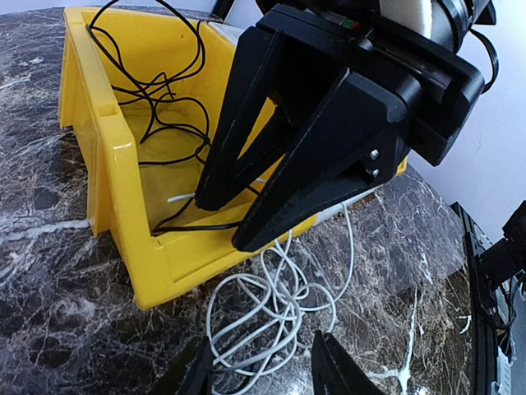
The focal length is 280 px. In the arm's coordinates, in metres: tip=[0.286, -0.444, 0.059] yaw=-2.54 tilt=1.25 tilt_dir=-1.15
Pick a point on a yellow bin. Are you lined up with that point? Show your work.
Yellow bin: pixel (128, 195)
Going straight down, the gripper lands at: (219, 368)
Offset right in the picture ≈ -0.059 m
Offset up in the picture ≈ 0.034 m
Picture right, in the arm's axes = (cos(yaw), sin(yaw)) = (cos(-2.54), sin(-2.54)) = (-0.824, -0.566)
Picture up, in the arm's axes = (-sin(yaw), cos(yaw)) = (0.566, -0.824)
Move = offset right × picture right + offset up × picture up = -0.059 × (-0.824, -0.566) + 0.034 × (0.566, -0.824) = (0.068, 0.005) m
Goal = tip + move = (0.286, -0.444) + (0.068, 0.005) = (0.354, -0.439) m
Length of the move = √(0.068² + 0.005²) = 0.068 m
Lined up (within 0.02 m)? 0.068 ≥ 0.02, so no
